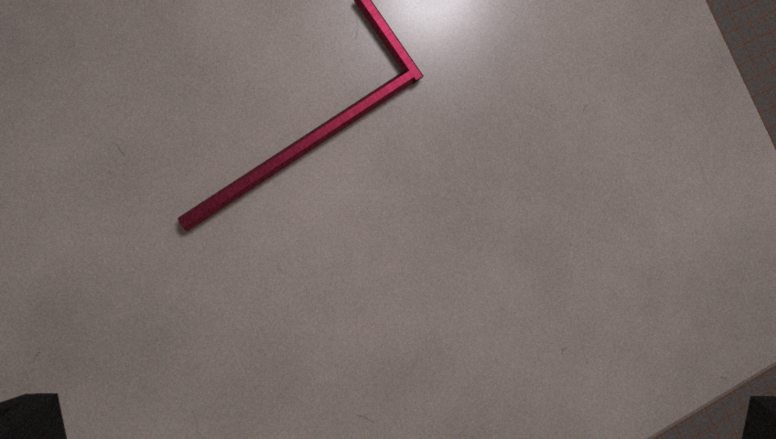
The forward distance from the fingertips along the approach axis to the hex key is 10 cm.
Pointing the fingers straight at the hex key calls for a shift of 2 cm left and 3 cm up.
Getting the fingertips onto point (167,63) requires moving 7 cm left, 5 cm up and 11 cm forward.
The fingertips will meet point (474,431) after a gripper-frame move of 2 cm right, 6 cm down and 8 cm forward.
I need to move sideways to line up with point (189,235), and the move is 6 cm left.
